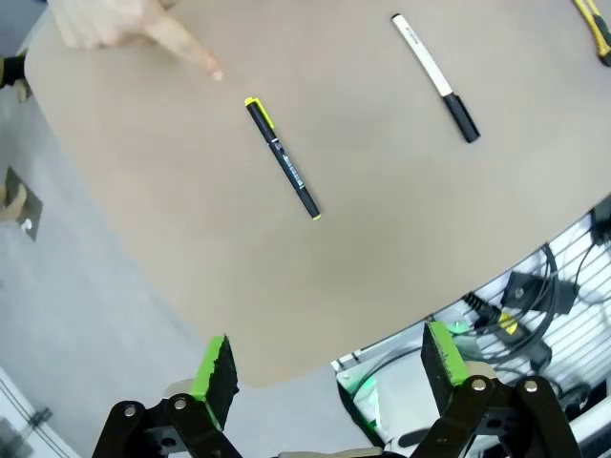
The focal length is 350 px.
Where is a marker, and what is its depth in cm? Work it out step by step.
Pixel: (255, 109)
Edge pixels: (249, 97), (318, 217)
Size in the image = sqrt((318 - 249)^2 + (217 - 97)^2) = 138 px
Real size ≈ 13.4 cm
Depth = focal length * real size / size in the image = 350 * 13.4 / 138 = 34.0 cm
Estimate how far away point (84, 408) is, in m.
1.970
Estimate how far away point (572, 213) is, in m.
0.295
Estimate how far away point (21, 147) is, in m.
1.378
